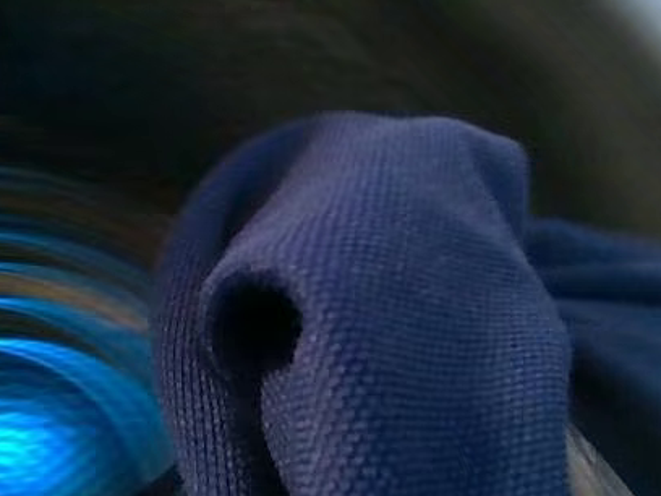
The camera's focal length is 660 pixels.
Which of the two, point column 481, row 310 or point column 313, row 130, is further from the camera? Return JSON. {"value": "point column 313, row 130"}
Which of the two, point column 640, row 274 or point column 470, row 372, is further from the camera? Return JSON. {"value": "point column 640, row 274"}
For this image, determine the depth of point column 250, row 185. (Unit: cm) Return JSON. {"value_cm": 7.4}
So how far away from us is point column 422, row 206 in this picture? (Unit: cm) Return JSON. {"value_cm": 6.3}
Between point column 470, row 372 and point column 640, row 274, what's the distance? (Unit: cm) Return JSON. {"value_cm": 6.1}
